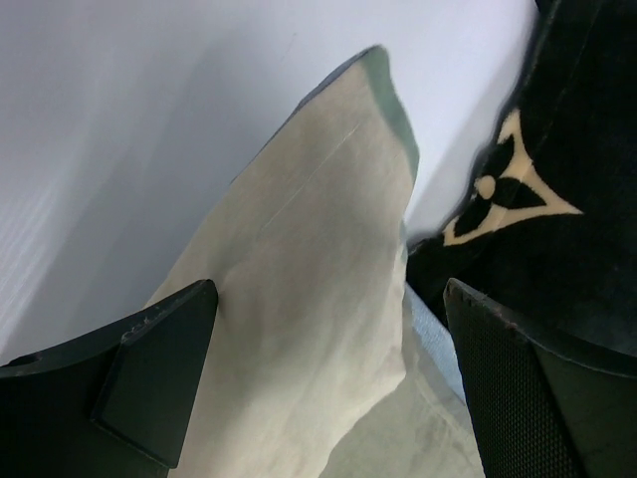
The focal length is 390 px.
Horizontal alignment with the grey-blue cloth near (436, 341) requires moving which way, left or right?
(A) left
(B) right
B
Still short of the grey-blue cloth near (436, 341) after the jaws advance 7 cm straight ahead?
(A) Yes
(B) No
B
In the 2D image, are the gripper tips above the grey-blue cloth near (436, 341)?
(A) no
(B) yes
B
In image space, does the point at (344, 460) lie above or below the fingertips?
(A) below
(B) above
A
